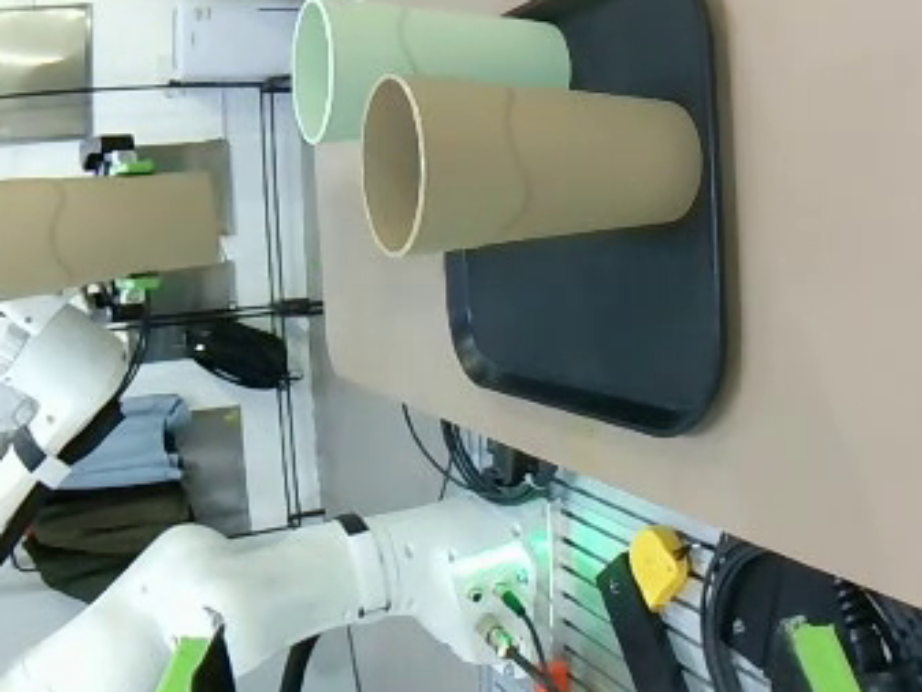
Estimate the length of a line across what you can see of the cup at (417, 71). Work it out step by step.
Physical size ≈ 17.3 cm
Edges: (294, 71), (570, 71)
Size in the image = 570 − 294 = 276 px
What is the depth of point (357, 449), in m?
4.01
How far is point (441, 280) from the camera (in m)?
0.83
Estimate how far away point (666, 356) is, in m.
0.54
